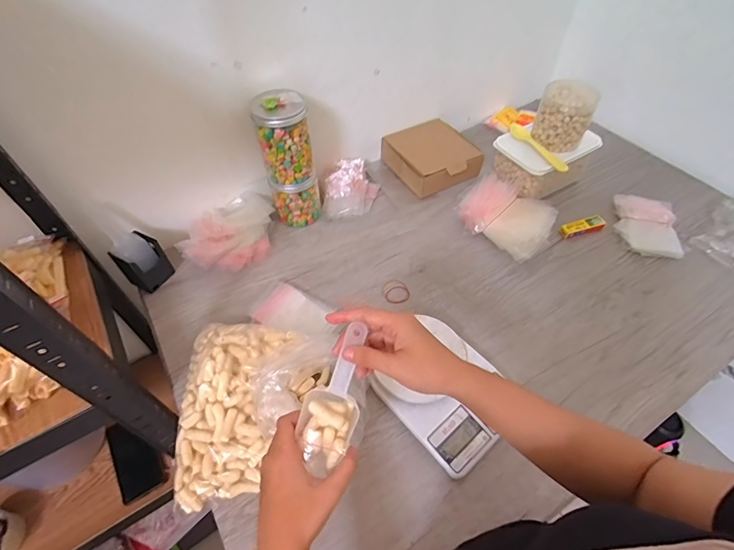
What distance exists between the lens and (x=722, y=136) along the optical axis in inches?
30.84

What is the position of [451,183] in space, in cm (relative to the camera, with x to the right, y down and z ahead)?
(17.7, -19.4, 84.0)

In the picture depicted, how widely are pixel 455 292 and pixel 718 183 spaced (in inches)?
27.95

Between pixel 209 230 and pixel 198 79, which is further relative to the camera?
pixel 209 230

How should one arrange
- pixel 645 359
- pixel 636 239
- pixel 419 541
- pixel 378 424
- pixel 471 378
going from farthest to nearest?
1. pixel 636 239
2. pixel 645 359
3. pixel 378 424
4. pixel 419 541
5. pixel 471 378

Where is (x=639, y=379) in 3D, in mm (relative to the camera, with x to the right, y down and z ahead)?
(416, 160, 611)

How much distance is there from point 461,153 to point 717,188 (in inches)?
24.30

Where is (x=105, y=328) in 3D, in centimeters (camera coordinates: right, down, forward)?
(-36.4, 7.4, 55.6)

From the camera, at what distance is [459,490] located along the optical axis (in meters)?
0.507

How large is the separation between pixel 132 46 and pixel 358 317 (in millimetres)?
509

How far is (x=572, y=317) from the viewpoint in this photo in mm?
671

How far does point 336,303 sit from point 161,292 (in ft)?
1.015

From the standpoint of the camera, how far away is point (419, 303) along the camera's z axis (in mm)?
685

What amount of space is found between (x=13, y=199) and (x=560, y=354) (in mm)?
840

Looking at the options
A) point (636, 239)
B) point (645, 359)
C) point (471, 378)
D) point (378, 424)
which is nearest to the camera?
point (471, 378)

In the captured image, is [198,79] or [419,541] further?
[198,79]

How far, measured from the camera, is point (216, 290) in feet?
2.291

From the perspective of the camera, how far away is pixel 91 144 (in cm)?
60.5

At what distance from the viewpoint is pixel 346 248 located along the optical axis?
75.2 cm

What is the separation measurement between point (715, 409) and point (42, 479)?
5.484 feet

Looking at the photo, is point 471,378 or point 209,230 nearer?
point 471,378

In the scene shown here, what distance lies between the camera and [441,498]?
1.642 feet

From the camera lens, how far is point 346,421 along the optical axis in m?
0.393
